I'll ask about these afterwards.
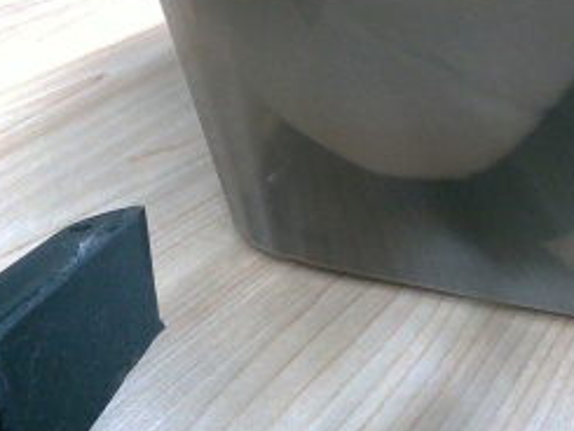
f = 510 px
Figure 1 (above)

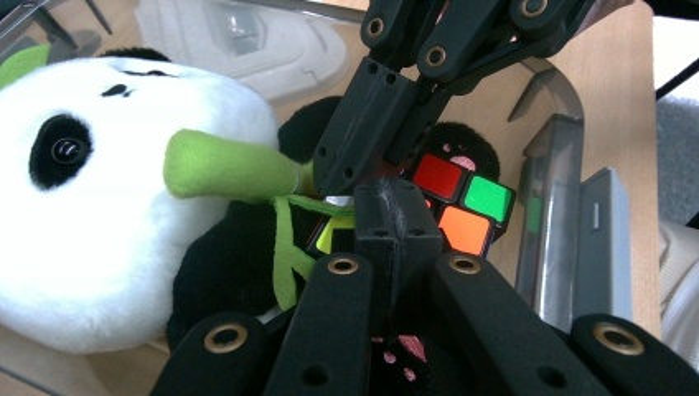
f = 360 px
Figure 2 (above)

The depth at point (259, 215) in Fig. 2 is 126 mm.
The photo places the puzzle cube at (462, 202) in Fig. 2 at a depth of 105 mm.
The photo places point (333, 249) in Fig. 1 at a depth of 165 mm.
